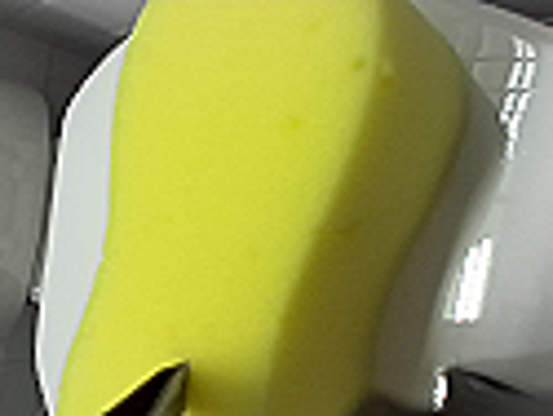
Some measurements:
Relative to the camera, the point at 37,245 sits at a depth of 18.1 inches.
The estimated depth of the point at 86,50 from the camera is 21.8 inches.
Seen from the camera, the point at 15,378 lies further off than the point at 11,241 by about 7.8 inches.
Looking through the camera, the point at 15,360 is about 24.7 inches away.
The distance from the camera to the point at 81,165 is 13.0 inches.
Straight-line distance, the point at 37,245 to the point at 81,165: 7.9 inches.
